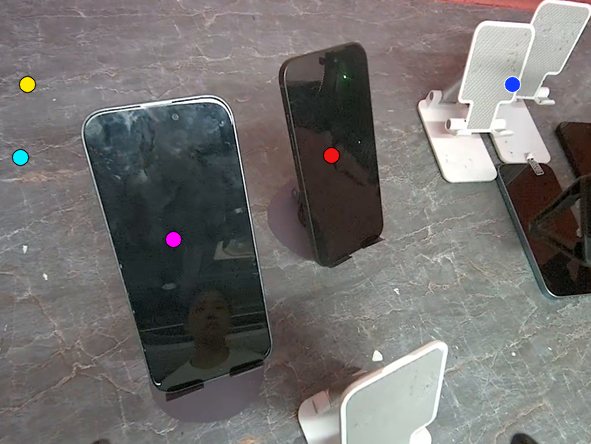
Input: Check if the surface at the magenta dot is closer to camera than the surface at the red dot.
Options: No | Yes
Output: Yes
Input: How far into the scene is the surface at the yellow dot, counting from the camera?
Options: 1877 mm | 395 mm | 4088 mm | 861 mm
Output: 395 mm
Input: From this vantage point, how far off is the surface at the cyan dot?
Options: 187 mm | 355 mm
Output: 355 mm
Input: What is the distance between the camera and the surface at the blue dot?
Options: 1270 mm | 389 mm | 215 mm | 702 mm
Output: 389 mm
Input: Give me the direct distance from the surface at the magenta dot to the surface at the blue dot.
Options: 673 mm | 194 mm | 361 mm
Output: 361 mm
